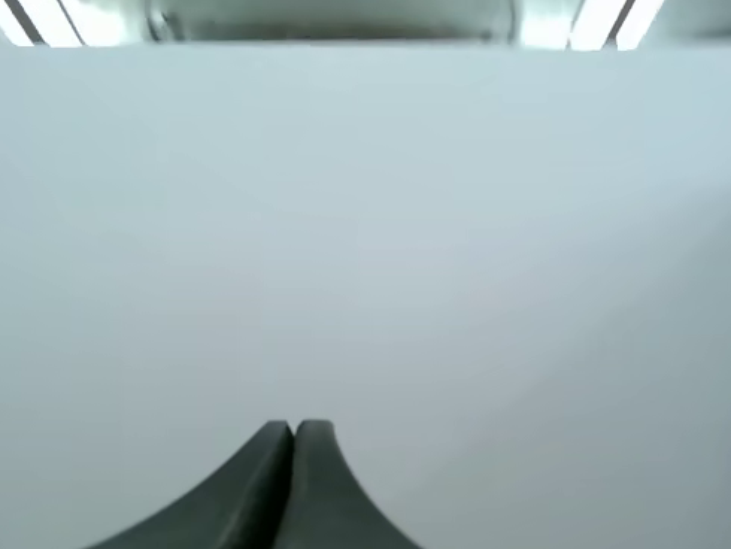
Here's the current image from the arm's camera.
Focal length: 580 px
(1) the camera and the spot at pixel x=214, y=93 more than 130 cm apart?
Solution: No
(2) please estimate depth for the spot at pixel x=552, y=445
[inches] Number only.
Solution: 19.3
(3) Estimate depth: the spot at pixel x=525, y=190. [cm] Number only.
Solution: 57.0
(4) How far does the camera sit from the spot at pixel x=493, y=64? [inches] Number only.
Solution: 24.7
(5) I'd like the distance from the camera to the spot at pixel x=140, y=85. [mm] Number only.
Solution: 599
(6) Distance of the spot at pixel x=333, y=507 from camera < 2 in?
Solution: No
